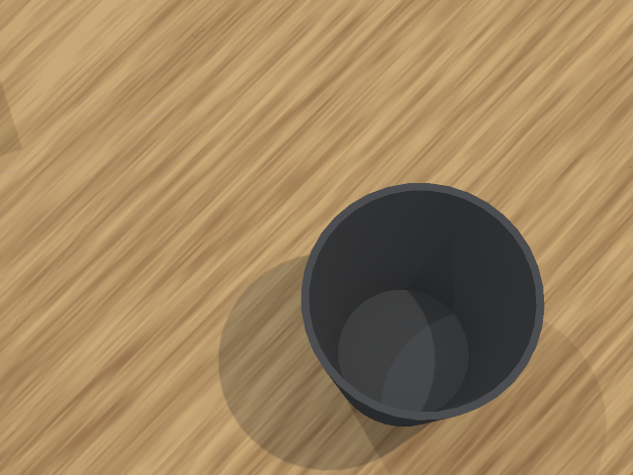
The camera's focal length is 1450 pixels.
Measured in 3D, the distance from pixel (177, 355) to the cup seen at (421, 303) is 11.1 centimetres.
Given pixel (315, 299) and pixel (200, 152), the farther one from the lens is pixel (200, 152).
The distance from the camera to the cup seen at (421, 303) is 64.3 centimetres.
The depth of pixel (540, 22) is 68.6 centimetres.
Measured from the camera, pixel (422, 410) is 62.9 centimetres away.
The distance from the camera to pixel (446, 434) comes out to 63.1 centimetres.
From the lens, pixel (43, 251) is about 65.1 centimetres away.
